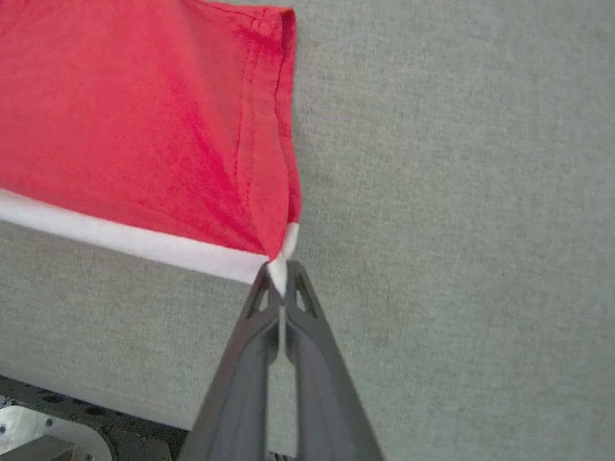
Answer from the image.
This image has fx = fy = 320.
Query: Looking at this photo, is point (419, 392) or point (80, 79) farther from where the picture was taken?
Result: Point (80, 79) is further away.
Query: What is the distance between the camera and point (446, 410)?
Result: I'd say 15.0 cm.
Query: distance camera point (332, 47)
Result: About 21.5 cm from the camera.
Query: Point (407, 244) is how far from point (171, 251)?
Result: About 12.6 cm.
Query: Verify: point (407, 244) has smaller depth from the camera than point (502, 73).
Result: yes
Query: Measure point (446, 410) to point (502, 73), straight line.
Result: Just about 20.1 cm.
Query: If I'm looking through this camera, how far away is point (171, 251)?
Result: I'd estimate 16.4 cm.
